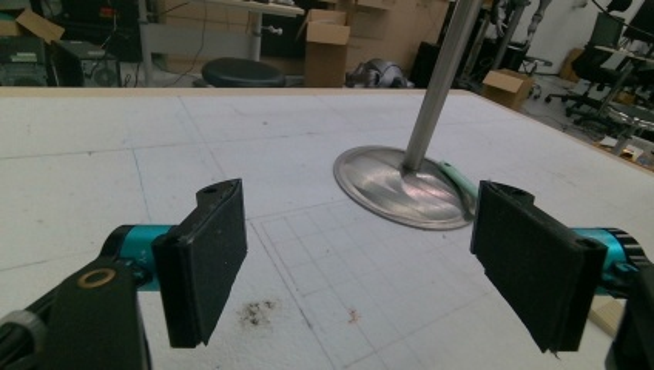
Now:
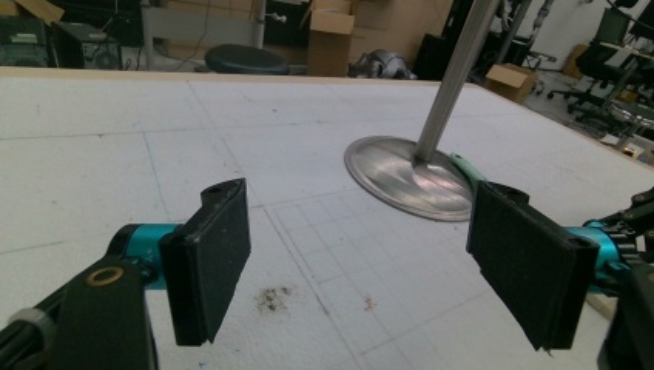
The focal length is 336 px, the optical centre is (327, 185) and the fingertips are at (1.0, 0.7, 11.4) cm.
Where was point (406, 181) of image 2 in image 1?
[395, 190]
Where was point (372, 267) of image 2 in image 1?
[358, 278]
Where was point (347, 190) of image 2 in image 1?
[335, 201]
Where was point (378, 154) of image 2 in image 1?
[368, 164]
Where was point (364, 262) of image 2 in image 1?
[350, 274]
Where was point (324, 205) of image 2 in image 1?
[311, 217]
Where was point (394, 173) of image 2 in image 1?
[382, 183]
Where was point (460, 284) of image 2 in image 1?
[447, 294]
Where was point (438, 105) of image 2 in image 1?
[425, 112]
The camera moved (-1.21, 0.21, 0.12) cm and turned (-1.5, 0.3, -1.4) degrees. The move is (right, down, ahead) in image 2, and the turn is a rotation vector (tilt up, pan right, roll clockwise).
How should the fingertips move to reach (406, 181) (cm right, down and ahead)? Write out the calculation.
Same point in image 1: (395, 190)
Lens distortion: small
Without the rotation = (395, 190) rotated by (1.5, -0.3, 1.4) degrees = (393, 183)
Parallax in x = 393 - 406 = -13 px
Pixels from centre = 393 - 327 = 66 px
Depth = (focal length * move right - pixels from centre * move ahead) / parallax = (336 * (-1.21) - 66 * 0.12) / (-13) = (-406.56 - 7.92) / (-13) = -414.48 / (-13) = 31.9 cm
Right of the camera = (x - centre x) * depth / focal length = (406 - 327) * 31.9 / 336 = 7.5 cm
Down from the camera = (y - centre y) * depth / focal length = (181 - 185) * 31.9 / 336 = -0.4 cm
Offset = (right, down, depth) - fingertips = (7.5, -0.4, 31.9) - (1.0, 0.7, 11.4) = (6.5, -1.1, 20.5) cm
Between the fingers? no
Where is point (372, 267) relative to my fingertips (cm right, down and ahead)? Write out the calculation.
Same point in image 1: (358, 278)
Lens distortion: small
Without the rotation = (358, 278) rotated by (1.5, -0.3, 1.4) degrees = (354, 269)
Parallax in x = 354 - 372 = -18 px
Pixels from centre = 354 - 327 = 27 px
Depth = (focal length * move right - pixels from centre * move ahead) / parallax = (336 * (-1.21) - 27 * 0.12) / (-18) = (-406.56 - 3.24) / (-18) = -409.8 / (-18) = 22.8 cm
Right of the camera = (x - centre x) * depth / focal length = (372 - 327) * 22.8 / 336 = 3.1 cm
Down from the camera = (y - centre y) * depth / focal length = (267 - 185) * 22.8 / 336 = 5.6 cm
Offset = (right, down, depth) - fingertips = (3.1, 5.6, 22.8) - (1.0, 0.7, 11.4) = (2.1, 4.9, 11.4) cm
Between the fingers? no
